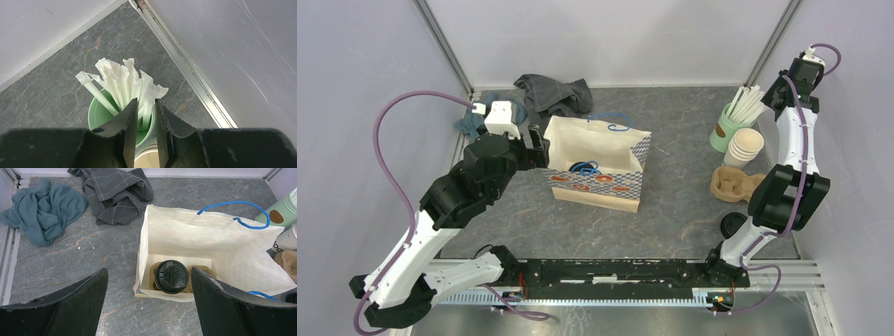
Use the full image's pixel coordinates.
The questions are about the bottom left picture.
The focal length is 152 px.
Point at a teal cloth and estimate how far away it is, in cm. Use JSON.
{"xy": [45, 210], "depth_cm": 46.6}
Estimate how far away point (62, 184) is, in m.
0.54
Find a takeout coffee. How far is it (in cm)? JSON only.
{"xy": [171, 276], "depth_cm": 38.2}
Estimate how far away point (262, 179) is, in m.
0.78
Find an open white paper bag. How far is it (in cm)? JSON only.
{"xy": [210, 241], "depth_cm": 39.6}
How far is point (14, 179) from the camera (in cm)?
58.8
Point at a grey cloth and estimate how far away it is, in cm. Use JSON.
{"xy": [111, 192], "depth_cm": 51.7}
